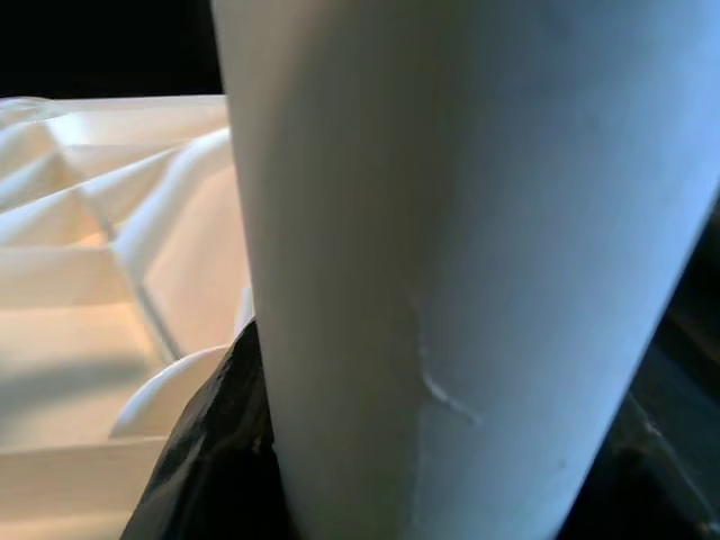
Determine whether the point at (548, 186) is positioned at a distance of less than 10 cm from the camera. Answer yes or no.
yes

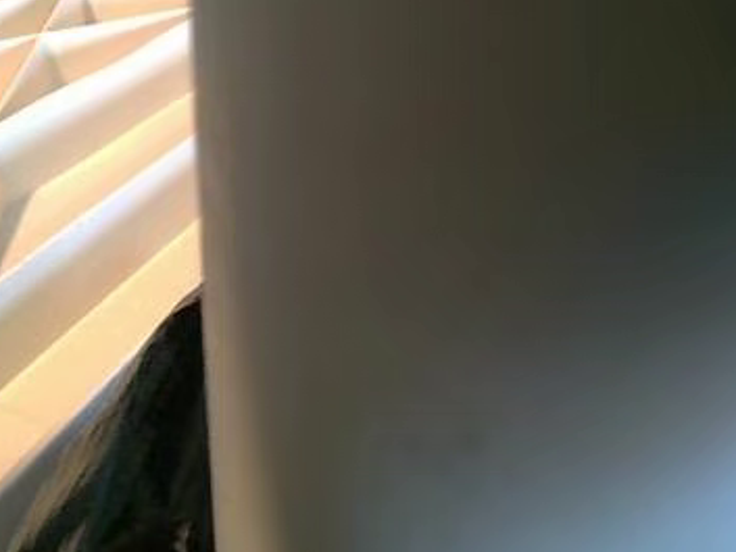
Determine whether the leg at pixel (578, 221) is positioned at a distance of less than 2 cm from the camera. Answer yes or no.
no

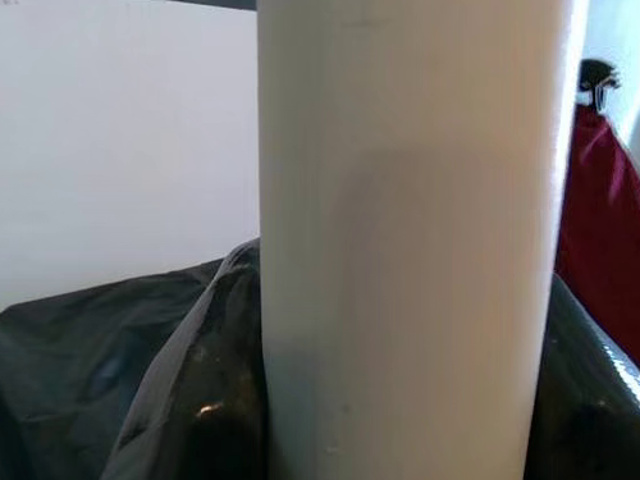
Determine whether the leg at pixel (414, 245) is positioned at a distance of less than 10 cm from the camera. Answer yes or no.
yes

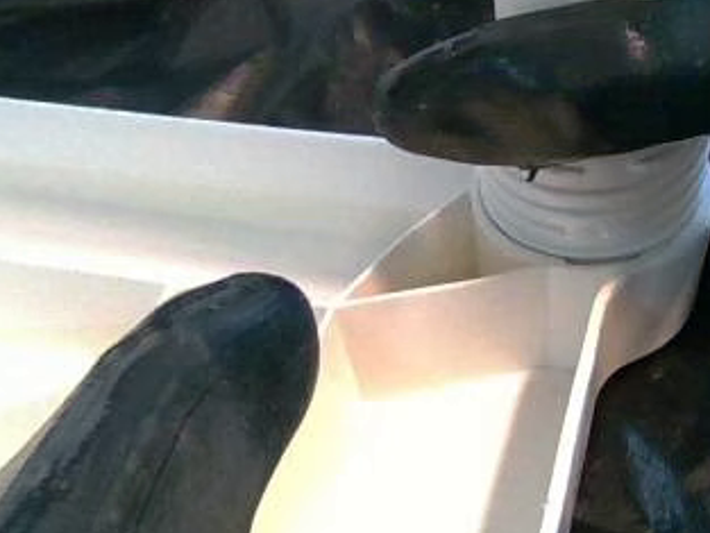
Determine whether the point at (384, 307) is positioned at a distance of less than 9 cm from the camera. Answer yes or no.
no

